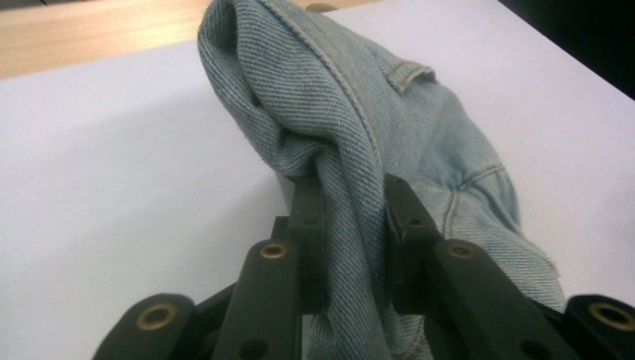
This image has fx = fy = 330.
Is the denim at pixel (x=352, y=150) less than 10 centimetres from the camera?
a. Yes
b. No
a
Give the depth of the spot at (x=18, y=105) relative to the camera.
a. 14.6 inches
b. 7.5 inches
b
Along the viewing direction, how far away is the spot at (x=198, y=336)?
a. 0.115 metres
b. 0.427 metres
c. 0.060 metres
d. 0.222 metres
c
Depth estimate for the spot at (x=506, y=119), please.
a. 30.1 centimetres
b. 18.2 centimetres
a
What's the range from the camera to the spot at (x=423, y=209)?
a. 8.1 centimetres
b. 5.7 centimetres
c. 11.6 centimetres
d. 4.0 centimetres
a
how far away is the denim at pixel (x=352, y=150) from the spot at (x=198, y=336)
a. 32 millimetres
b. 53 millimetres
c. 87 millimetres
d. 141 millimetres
b
